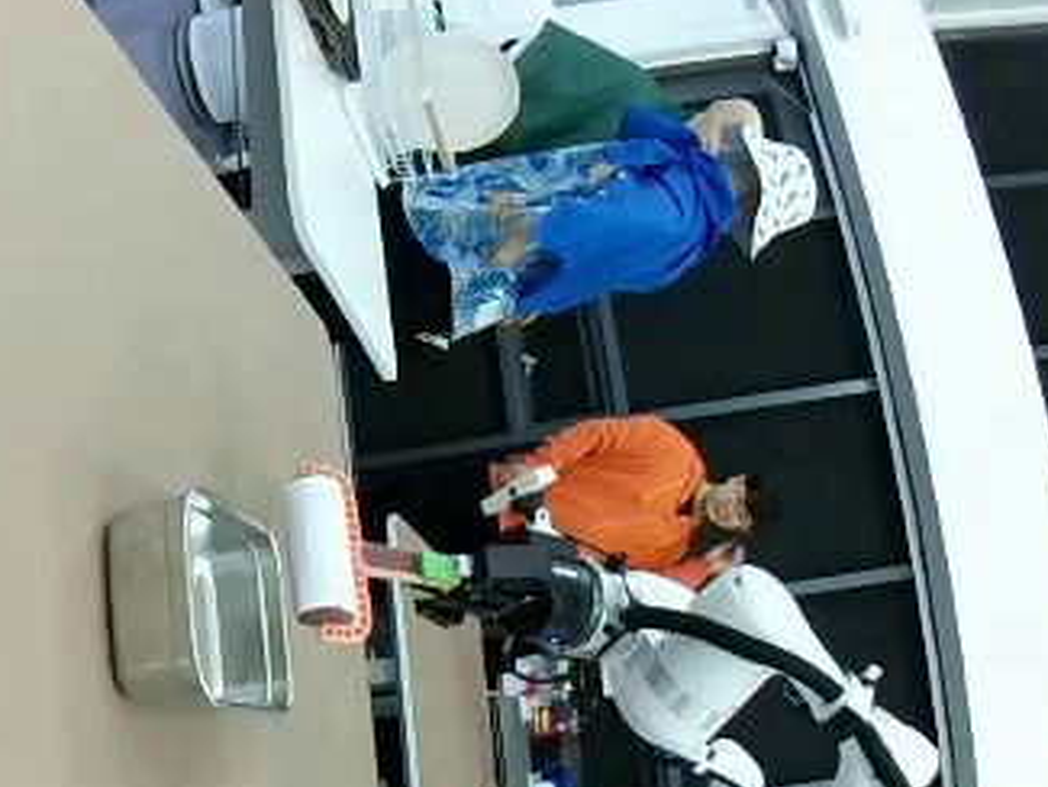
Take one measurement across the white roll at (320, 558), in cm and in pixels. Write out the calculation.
Physical span ~ 10.7 cm
Edge pixels: (314, 474), (326, 622)
Span in pixels = sqrt((326 - 314)**2 + (622 - 474)**2) = 148 px
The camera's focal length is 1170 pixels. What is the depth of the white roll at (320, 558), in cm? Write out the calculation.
Depth = focal length * physical span / span in pixels = 1170 * 10.7 / 148 = 84.6 cm
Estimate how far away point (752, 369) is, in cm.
499.2
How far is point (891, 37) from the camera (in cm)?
487.5
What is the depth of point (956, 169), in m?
4.68
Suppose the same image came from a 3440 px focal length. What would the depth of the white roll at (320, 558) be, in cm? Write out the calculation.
Depth = focal length * physical span / span in pixels = 3440 * 10.7 / 148 = 248.7 cm
